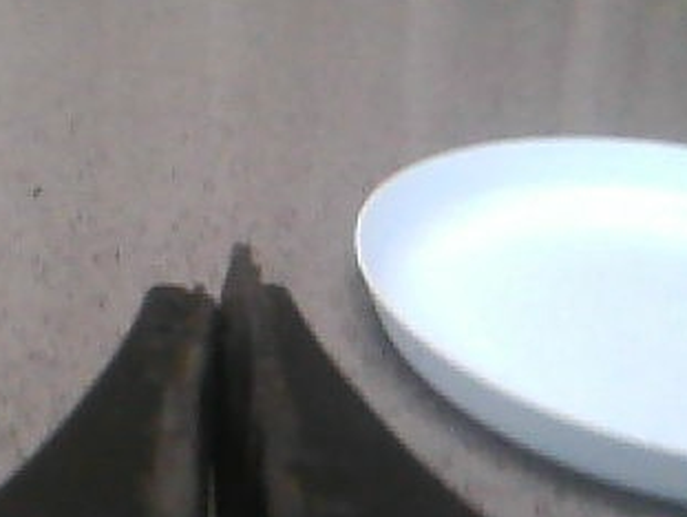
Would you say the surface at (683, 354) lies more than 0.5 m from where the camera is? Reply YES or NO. NO
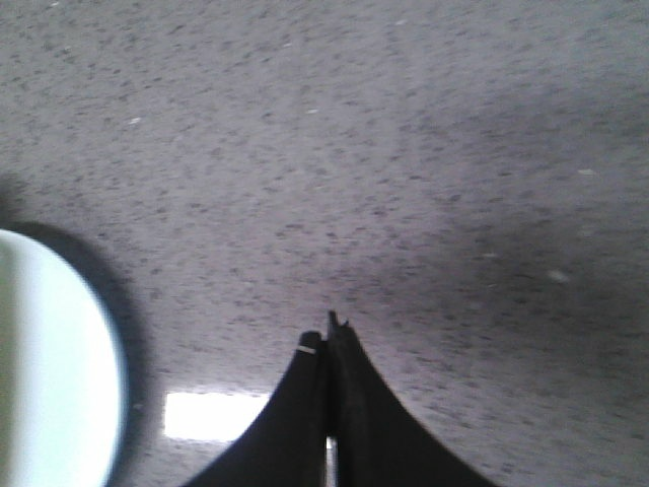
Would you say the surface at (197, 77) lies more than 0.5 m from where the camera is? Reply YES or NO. NO
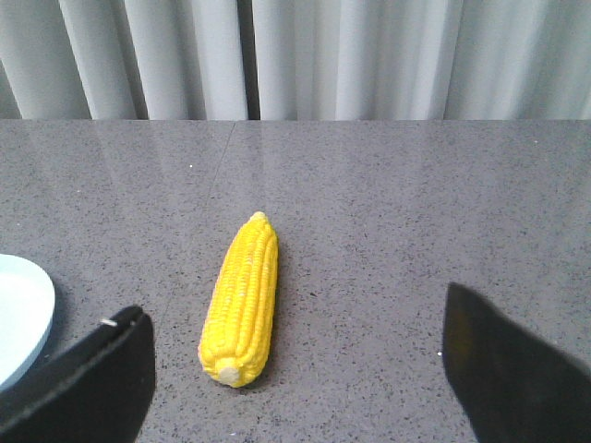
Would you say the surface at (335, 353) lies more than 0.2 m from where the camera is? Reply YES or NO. YES
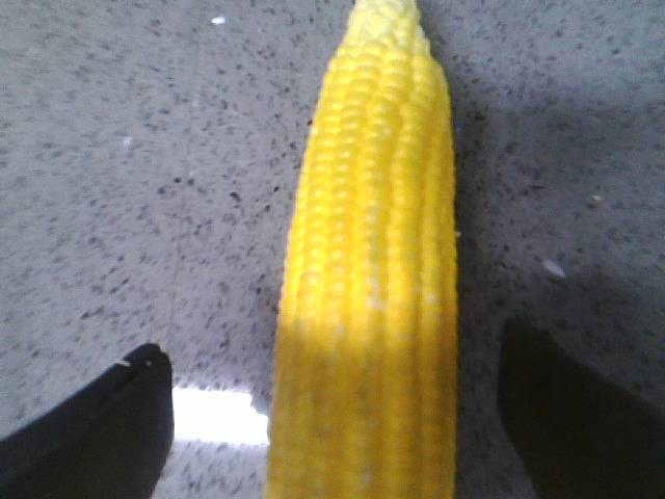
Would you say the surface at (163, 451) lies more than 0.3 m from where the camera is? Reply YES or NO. NO
